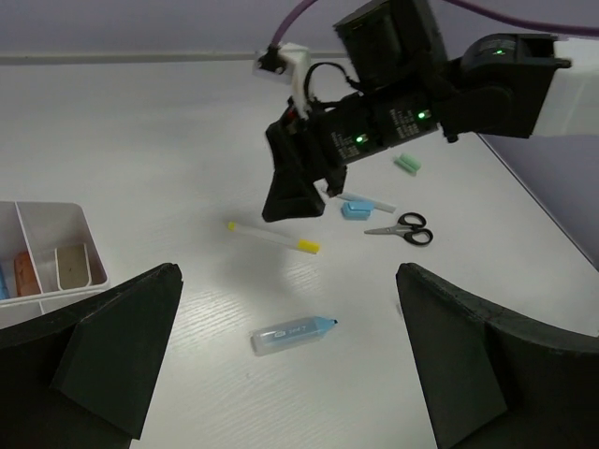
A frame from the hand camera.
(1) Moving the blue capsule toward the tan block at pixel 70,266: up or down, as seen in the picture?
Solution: Up.
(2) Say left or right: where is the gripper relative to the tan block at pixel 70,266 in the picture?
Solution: Right.
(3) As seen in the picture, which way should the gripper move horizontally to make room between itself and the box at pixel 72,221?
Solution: Right.
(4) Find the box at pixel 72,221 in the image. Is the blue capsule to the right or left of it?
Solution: Right.
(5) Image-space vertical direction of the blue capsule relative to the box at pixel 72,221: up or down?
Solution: Down.
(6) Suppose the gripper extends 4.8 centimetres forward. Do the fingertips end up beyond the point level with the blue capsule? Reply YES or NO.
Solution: NO.
